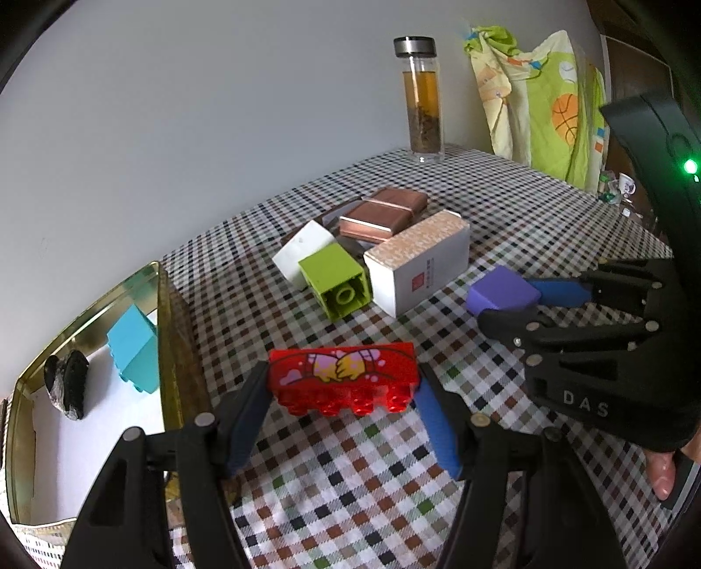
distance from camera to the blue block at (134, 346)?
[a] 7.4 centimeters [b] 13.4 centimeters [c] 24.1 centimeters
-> [b] 13.4 centimeters
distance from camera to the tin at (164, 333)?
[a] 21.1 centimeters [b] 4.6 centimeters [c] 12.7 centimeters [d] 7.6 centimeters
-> [c] 12.7 centimeters
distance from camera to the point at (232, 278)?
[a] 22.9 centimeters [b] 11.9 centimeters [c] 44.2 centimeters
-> [a] 22.9 centimeters
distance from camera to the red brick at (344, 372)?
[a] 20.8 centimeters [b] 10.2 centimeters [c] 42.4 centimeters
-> [b] 10.2 centimeters
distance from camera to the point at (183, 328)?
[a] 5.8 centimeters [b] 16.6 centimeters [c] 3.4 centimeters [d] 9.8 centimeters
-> [b] 16.6 centimeters
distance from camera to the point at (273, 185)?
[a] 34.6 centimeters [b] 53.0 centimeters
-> [a] 34.6 centimeters
